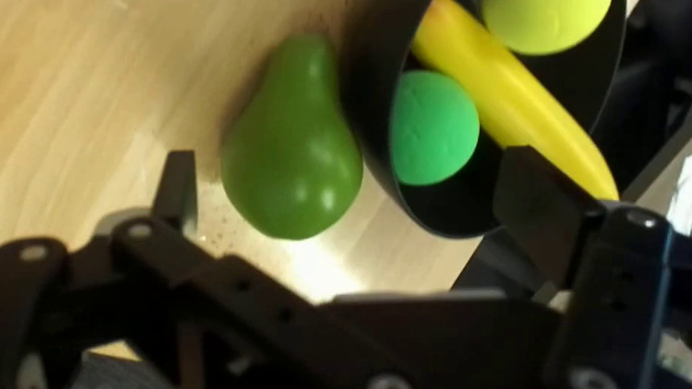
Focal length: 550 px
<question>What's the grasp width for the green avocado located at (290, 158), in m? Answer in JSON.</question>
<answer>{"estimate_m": 0.06}</answer>
